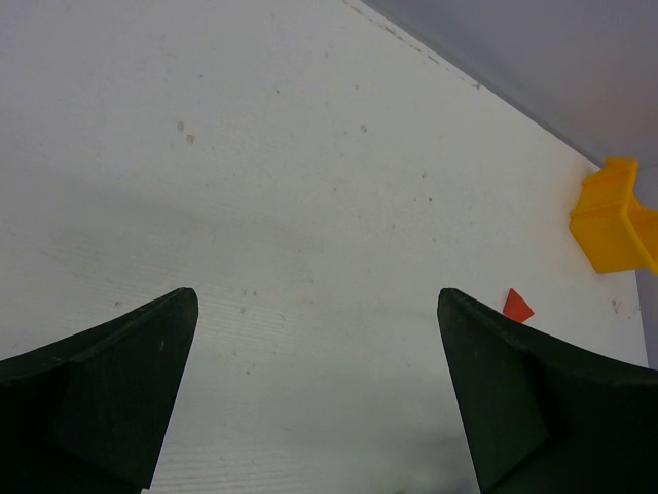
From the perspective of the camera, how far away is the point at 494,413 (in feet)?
0.329

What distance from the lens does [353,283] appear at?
0.361 m

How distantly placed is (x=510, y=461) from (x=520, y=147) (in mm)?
575

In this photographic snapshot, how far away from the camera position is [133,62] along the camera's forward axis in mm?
290

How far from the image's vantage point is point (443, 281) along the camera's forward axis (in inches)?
16.92

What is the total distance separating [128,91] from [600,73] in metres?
0.613

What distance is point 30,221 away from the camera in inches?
9.31

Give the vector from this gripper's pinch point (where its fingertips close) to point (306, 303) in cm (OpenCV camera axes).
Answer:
(-1.5, 1.9, 18.3)

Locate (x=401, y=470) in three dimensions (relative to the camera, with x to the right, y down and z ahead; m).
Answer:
(0.058, 0.195, 0.352)

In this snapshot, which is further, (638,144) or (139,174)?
(638,144)

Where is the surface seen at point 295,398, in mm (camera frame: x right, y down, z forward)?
(-31, 115, 309)

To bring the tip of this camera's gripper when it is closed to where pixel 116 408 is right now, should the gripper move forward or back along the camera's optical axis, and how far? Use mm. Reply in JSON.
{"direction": "back", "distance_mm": 52}

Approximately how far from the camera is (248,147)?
1.079 feet

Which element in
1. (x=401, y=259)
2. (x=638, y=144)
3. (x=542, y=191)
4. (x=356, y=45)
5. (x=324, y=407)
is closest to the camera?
(x=324, y=407)

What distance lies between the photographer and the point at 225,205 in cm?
30.8

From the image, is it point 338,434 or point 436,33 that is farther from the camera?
point 436,33

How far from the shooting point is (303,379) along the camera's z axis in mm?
316

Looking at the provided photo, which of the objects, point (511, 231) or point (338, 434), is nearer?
point (338, 434)

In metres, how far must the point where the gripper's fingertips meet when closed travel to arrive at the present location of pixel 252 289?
0.168

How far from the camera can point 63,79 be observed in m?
0.262

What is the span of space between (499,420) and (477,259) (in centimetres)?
39.5

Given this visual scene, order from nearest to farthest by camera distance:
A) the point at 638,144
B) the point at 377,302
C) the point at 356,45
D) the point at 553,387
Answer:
the point at 553,387
the point at 377,302
the point at 356,45
the point at 638,144

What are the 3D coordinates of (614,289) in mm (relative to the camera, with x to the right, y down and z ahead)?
(464, 66, 659)

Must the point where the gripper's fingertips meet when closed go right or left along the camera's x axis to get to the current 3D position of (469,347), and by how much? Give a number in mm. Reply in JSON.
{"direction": "right", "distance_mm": 48}

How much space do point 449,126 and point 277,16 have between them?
9.37 inches

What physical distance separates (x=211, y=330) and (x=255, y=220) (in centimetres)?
9.2

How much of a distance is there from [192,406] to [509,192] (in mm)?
464
